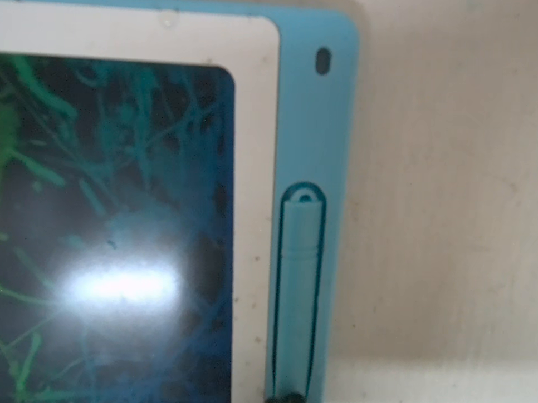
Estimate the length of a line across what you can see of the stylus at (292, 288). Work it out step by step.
Actual size: about 1.1 cm
Edge pixels: (276, 288), (319, 290)
Size in the image = sqrt((319 - 276)^2 + (290 - 288)^2) = 43 px
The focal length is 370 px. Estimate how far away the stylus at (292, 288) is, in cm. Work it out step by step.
Depth = focal length * actual size / size in the image = 370 * 1.1 / 43 = 9.5 cm
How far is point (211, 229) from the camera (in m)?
0.09
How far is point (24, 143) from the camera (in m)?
0.08
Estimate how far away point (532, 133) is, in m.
0.08
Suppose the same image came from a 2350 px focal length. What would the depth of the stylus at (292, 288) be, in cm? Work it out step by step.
Depth = focal length * actual size / size in the image = 2350 * 1.1 / 43 = 60.1 cm
